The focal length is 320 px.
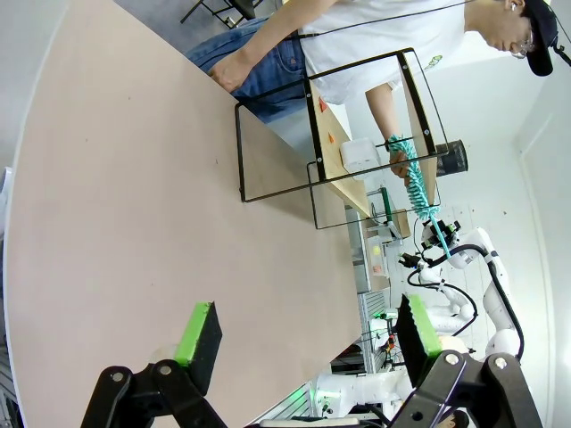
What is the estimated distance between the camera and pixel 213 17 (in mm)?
1896

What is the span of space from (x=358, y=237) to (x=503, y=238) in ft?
5.869

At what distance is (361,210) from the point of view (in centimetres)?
77.5

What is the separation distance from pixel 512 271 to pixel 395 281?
1.244 metres

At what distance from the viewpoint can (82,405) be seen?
220 mm

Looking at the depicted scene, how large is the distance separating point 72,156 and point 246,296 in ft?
1.149

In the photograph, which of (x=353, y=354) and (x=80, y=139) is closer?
(x=80, y=139)

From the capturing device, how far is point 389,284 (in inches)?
97.65

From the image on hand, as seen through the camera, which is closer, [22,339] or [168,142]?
[22,339]

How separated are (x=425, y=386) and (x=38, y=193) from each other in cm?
31.6

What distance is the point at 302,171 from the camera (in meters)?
0.923

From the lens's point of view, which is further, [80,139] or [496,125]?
[496,125]

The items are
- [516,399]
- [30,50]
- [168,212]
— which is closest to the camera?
[516,399]

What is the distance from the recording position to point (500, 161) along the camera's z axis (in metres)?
2.810

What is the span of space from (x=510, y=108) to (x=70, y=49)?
9.590ft

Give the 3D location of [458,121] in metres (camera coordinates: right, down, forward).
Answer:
(1.479, -0.835, 2.423)

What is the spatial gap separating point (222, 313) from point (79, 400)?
0.258 metres

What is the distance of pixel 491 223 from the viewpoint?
110.47 inches

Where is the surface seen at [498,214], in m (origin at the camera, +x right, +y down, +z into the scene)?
(2.144, -0.045, 2.779)

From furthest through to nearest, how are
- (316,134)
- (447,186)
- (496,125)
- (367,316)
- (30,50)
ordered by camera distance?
(447,186) → (496,125) → (367,316) → (316,134) → (30,50)

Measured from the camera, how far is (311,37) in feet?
2.246

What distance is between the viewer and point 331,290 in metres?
0.943

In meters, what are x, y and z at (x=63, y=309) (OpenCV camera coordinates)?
(-0.201, 0.082, 0.236)
